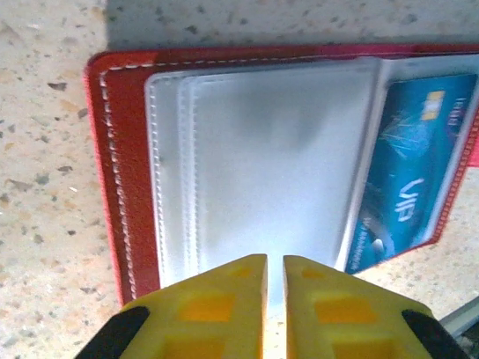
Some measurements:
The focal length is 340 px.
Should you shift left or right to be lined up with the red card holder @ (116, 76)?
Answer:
left
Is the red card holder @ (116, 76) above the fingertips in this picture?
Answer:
yes
